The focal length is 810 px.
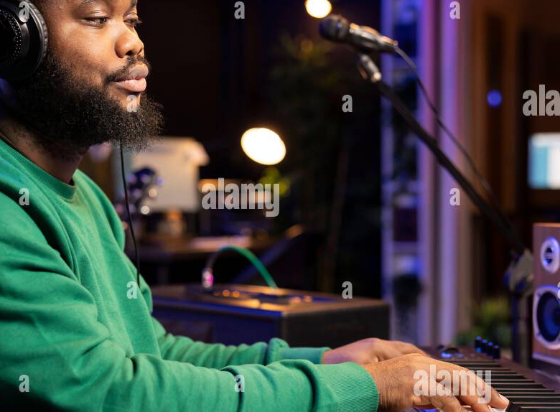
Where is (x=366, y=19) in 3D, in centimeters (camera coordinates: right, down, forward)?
(64, -138, 613)

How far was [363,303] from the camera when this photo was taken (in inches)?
86.8

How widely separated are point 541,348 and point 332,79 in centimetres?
434

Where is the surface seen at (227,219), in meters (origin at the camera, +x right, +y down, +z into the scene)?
(-0.38, 0.10, 5.93)

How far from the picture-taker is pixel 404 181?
578 cm

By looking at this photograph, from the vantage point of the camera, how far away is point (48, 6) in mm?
1155

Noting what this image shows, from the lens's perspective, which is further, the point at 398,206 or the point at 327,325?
the point at 398,206

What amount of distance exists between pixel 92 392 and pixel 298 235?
3399 mm

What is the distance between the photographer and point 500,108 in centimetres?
693

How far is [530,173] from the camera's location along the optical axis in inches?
273

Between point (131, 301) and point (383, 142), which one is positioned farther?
point (383, 142)

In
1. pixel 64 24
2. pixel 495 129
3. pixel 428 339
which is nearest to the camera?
pixel 64 24

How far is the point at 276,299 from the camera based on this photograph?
7.39ft

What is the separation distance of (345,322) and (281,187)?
12.0 feet

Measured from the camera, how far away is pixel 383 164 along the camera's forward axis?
5.91m

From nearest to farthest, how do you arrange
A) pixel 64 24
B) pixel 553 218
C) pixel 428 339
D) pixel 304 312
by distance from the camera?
1. pixel 64 24
2. pixel 304 312
3. pixel 553 218
4. pixel 428 339

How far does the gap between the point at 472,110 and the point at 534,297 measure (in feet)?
15.4

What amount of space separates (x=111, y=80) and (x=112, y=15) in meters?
0.09

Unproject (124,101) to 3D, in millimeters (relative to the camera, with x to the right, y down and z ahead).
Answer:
(-233, -156, 1214)

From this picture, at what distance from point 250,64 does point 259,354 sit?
5.40m

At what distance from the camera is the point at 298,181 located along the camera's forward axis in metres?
5.91

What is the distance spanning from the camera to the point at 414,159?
576cm
